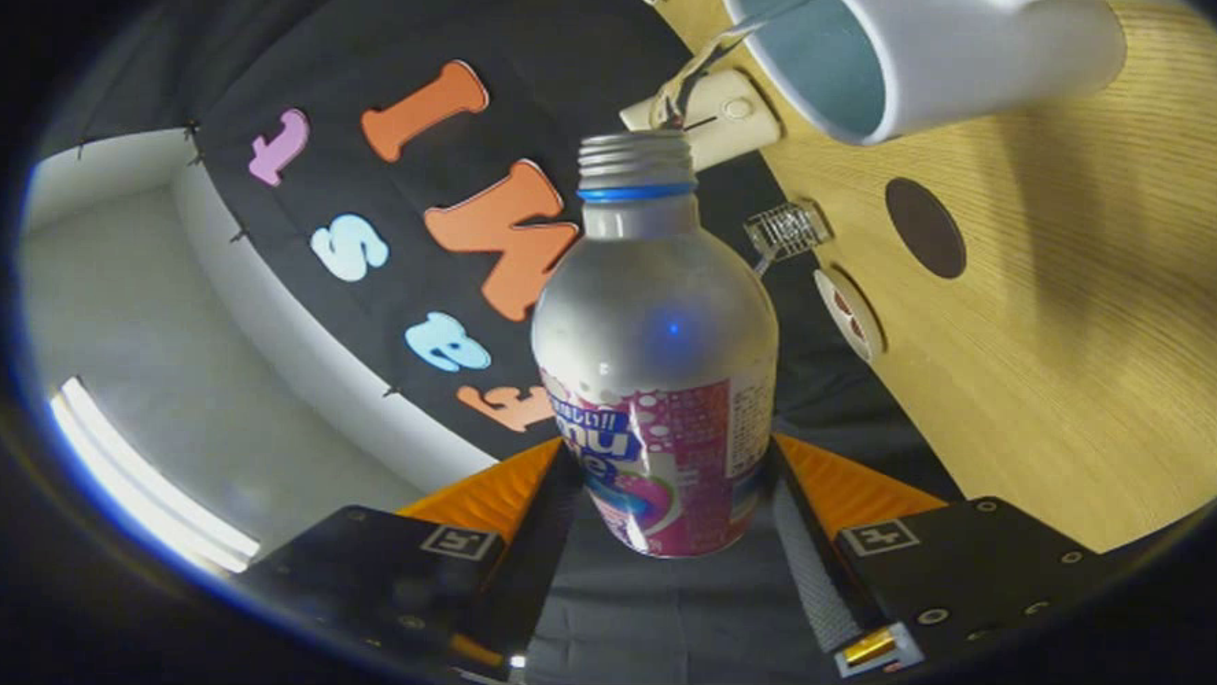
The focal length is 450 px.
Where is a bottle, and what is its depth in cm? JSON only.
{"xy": [653, 330], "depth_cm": 9.7}
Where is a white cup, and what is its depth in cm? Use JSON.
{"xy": [952, 28], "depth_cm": 6.1}
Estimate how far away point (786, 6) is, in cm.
10.5
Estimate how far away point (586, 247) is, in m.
0.109
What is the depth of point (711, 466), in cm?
11.1
